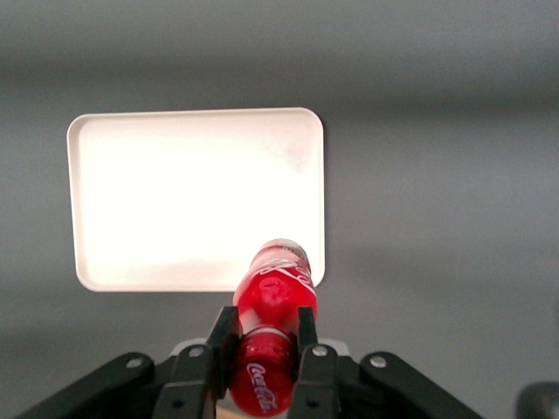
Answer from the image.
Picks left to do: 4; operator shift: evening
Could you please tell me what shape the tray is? Rectangular with rounded corners
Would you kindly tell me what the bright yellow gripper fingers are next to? The gripper fingers are actually black, not bright yellow, and they are next to a red Coca-Cola bottle.
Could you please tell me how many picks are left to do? There are 4 picks left to do.
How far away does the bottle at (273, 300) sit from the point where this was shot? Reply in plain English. 16.5 centimetres.
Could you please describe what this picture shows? A black gripper is at a red Coca-Cola bottle near the edge of a white tray on a plain grey surface.
